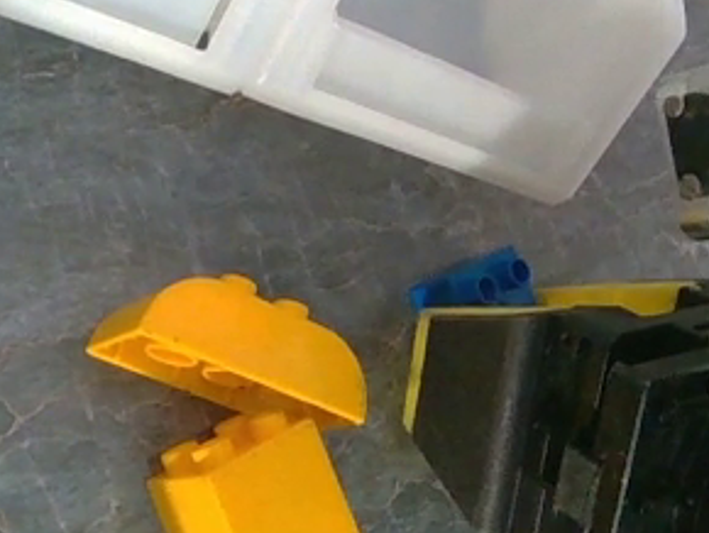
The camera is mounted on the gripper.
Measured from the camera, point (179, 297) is 21.8 centimetres away.
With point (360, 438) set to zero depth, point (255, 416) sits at -4.5 centimetres.
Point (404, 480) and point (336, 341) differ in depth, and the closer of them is point (336, 341).
